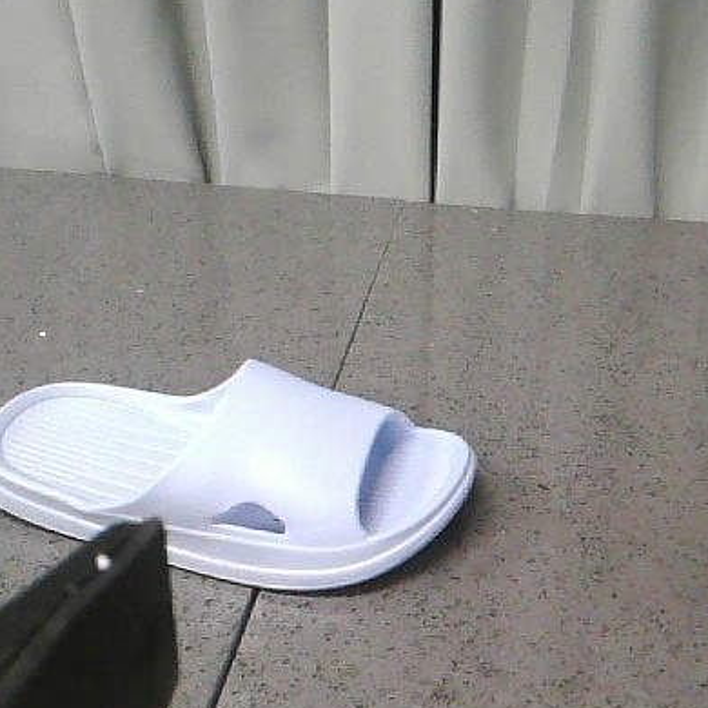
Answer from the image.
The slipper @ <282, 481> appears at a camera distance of 15.6 in.
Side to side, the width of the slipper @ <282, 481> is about 4.1 in.
